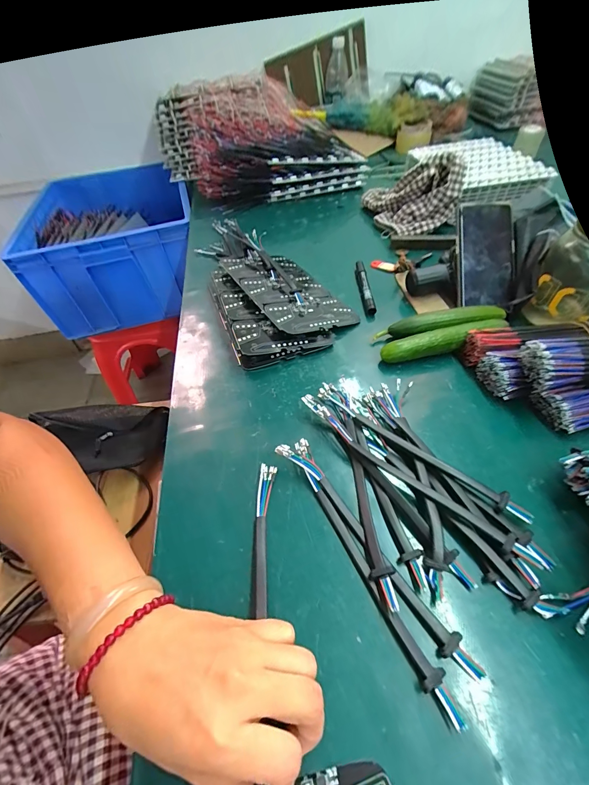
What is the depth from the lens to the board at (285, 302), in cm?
51.9
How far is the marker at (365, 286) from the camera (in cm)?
52.7
